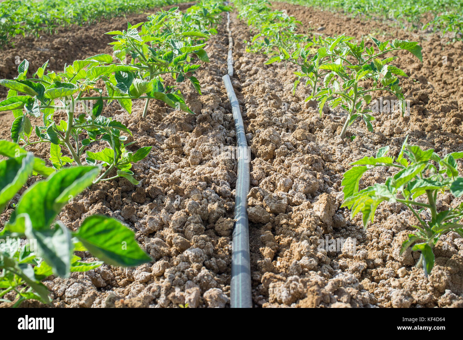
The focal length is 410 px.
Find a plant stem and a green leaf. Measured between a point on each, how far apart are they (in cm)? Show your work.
Plant stem: at (67, 137), depth ≈ 50.8 cm
Green leaf: at (53, 195), depth ≈ 30.0 cm
Gap in the image plane ≈ 9.4 cm
Depth gap = 50.8 - 30.0 = 20.8 cm
Straight-line distance = √(gap in the image plane² + depth gap²) = √(9.4² + 20.8²) = 22.8 cm
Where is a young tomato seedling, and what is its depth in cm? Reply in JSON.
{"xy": [362, 76], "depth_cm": 59.8}
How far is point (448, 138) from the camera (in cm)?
72.4
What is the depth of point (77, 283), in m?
0.450
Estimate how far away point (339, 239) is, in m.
0.517
